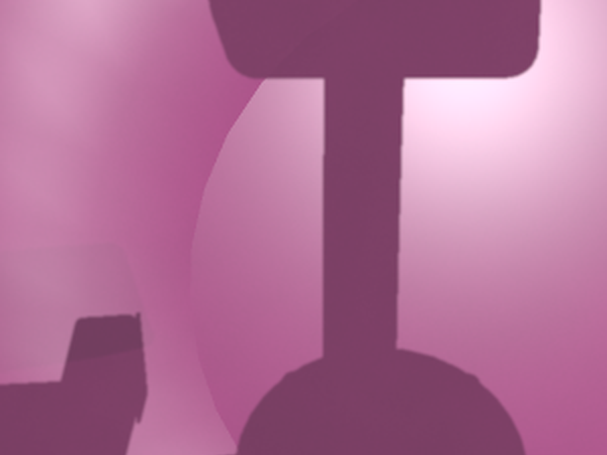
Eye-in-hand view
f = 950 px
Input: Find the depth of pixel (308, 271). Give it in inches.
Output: 7.8
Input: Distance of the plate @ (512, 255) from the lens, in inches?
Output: 7.6
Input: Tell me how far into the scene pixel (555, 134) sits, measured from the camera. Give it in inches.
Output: 7.3
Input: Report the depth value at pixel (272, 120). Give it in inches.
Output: 7.6
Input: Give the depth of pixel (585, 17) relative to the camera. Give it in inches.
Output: 7.1
